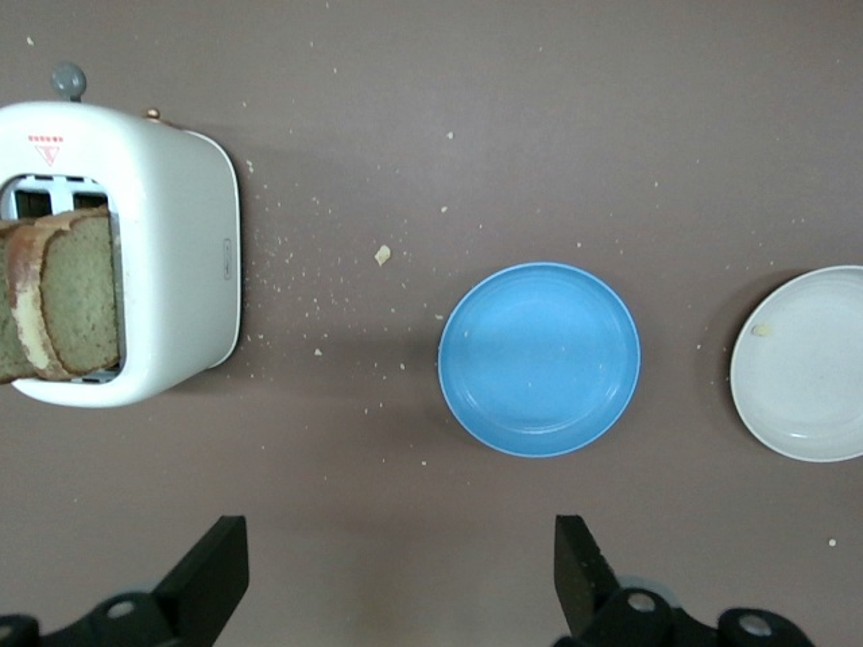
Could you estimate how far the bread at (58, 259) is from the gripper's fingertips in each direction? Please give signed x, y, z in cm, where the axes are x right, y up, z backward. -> (-22.3, 10.5, -15.6)
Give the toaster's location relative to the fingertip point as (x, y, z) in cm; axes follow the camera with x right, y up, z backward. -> (-18.9, 17.3, -21.6)
